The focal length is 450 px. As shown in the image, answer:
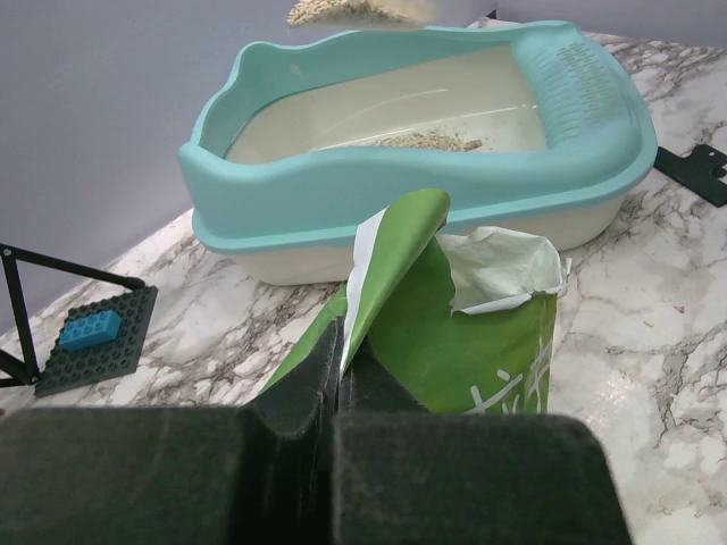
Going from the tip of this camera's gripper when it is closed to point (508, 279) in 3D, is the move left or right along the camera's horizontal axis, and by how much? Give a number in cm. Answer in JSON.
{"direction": "right", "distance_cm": 6.9}

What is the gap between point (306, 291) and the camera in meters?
0.51

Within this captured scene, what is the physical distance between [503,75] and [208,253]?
1.499 ft

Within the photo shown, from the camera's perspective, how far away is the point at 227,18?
23.80 inches

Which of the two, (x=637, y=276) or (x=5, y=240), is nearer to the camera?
(x=637, y=276)

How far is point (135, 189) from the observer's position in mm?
642

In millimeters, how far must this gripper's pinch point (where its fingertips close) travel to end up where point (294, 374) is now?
51

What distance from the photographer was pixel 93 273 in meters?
0.54

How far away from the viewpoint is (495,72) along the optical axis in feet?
1.89

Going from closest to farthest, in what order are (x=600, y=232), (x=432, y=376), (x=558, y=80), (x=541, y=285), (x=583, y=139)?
(x=432, y=376), (x=541, y=285), (x=583, y=139), (x=600, y=232), (x=558, y=80)

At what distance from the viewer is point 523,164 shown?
0.36 metres

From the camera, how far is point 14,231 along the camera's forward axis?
576mm

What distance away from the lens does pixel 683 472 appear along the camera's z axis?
0.30 meters

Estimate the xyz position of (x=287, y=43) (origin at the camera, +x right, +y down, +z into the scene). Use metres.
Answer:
(-0.120, -0.356, 0.672)

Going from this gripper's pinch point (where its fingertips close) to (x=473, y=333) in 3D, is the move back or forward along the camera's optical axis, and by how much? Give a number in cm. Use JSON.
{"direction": "forward", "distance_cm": 3.0}

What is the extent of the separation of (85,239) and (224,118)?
28.4 centimetres

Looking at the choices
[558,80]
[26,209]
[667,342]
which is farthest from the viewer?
[26,209]

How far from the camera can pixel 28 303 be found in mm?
626

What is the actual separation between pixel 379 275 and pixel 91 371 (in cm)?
50.7

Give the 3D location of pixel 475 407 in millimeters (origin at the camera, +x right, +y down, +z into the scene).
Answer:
(42, 50, 172)

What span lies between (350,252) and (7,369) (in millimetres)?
412

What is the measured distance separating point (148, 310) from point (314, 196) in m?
0.30

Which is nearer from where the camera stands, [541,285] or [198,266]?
[541,285]

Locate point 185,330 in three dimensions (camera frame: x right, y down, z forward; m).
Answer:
(-0.212, 0.062, 0.520)

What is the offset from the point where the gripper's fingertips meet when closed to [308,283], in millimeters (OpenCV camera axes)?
(-59, -13, 349)

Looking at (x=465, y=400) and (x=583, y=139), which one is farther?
(x=583, y=139)

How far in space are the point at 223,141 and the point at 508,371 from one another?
481mm
